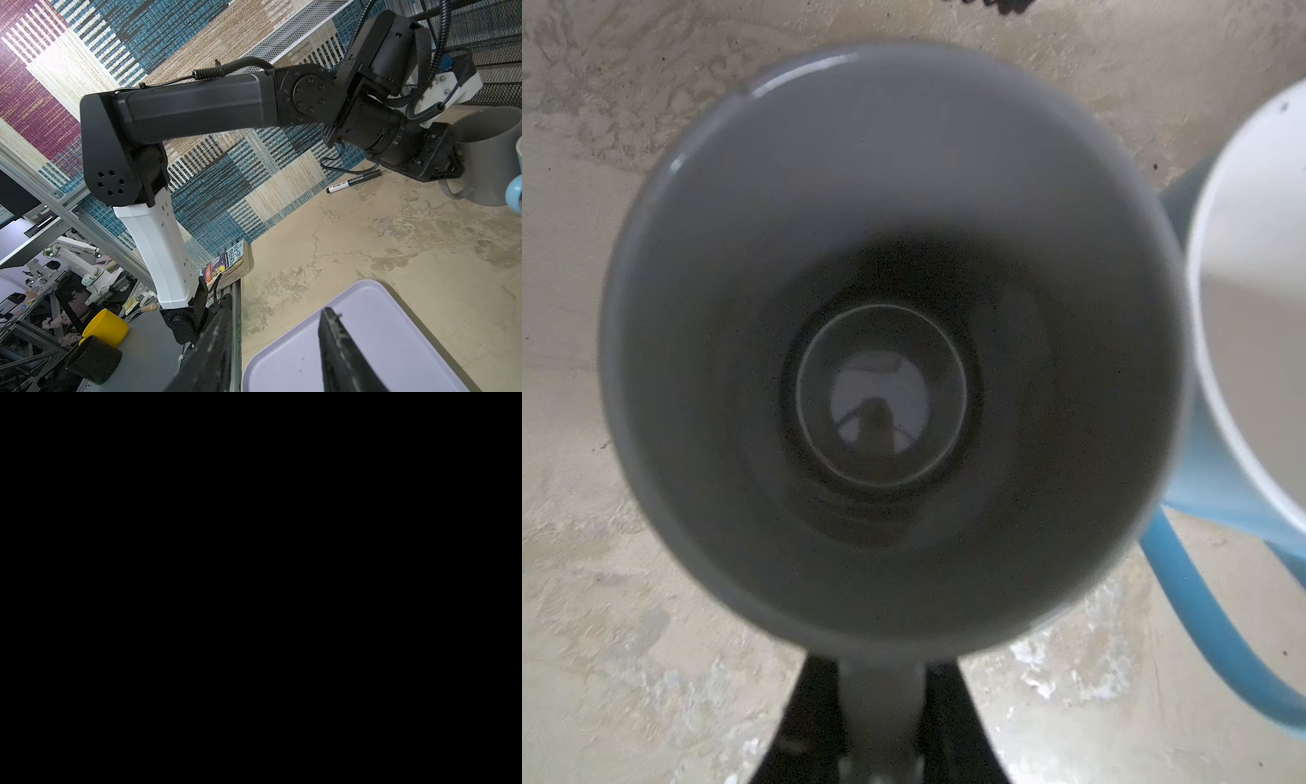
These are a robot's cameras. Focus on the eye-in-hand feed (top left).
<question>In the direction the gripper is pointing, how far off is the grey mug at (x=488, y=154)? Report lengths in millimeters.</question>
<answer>Estimated 221 mm.</answer>
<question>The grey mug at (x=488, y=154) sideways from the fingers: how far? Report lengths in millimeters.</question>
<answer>About 284 mm right.</answer>
